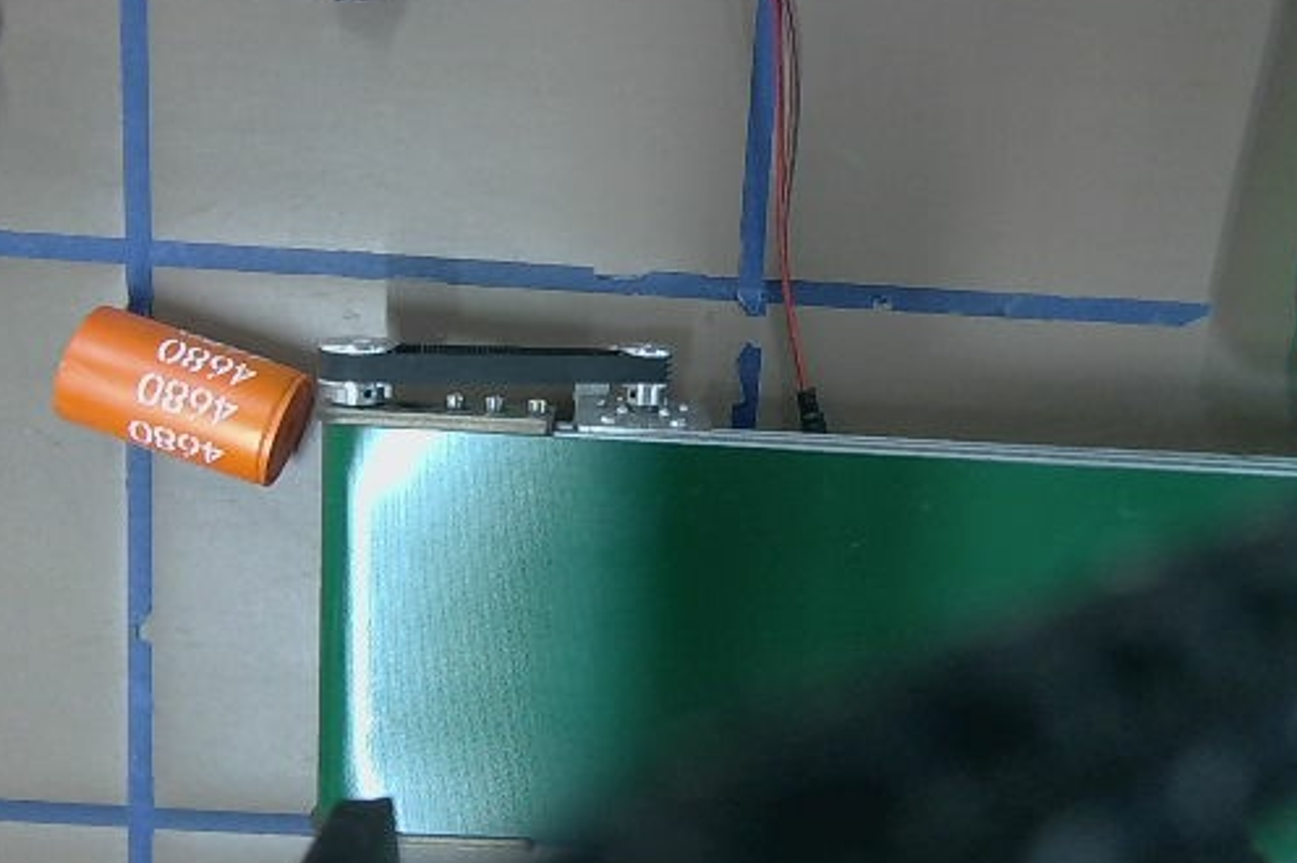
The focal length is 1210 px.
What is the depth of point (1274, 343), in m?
0.491
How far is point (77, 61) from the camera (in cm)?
46.1
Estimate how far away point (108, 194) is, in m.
0.469
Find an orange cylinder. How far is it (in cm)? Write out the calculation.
Location: (194, 398)
Endpoints: (62, 355), (301, 434)
Span in pixels = sqrt((301 - 62)^2 + (434 - 355)^2) = 252 px
Real span: about 8.8 cm
Distance from the camera = focal length * real span / span in pixels = 1210 * 8.8 / 252 = 42.3 cm
